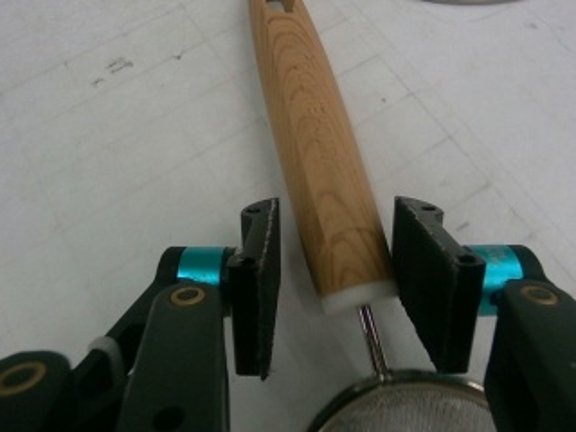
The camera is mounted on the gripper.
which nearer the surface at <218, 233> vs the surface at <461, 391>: The surface at <461, 391>.
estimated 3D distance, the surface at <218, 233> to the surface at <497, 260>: 7.4 cm.
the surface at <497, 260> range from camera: 7.4 cm.
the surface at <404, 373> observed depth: 8.8 cm.
